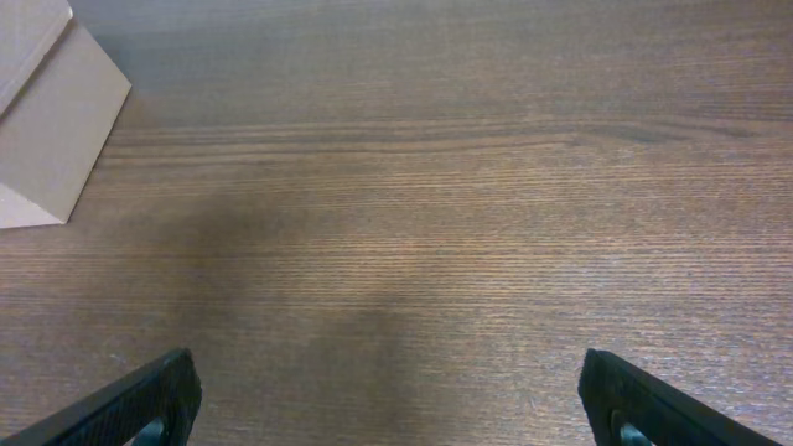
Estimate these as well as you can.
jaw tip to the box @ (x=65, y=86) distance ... 30 centimetres
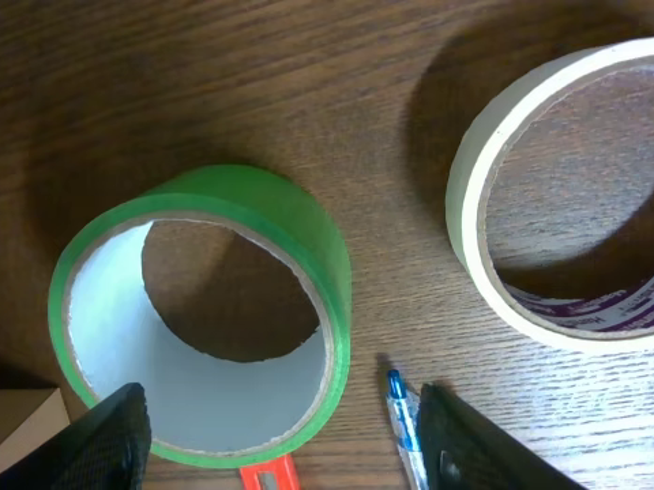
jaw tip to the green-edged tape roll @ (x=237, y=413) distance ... 6 centimetres
